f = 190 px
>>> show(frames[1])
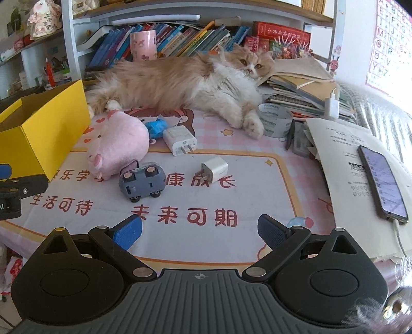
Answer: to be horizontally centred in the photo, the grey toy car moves right.
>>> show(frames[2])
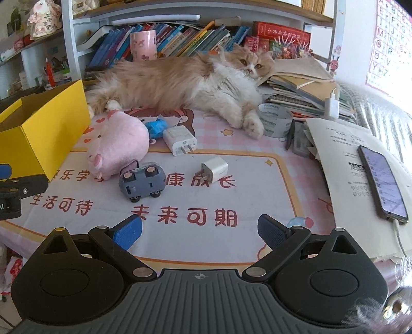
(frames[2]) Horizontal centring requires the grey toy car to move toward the right.
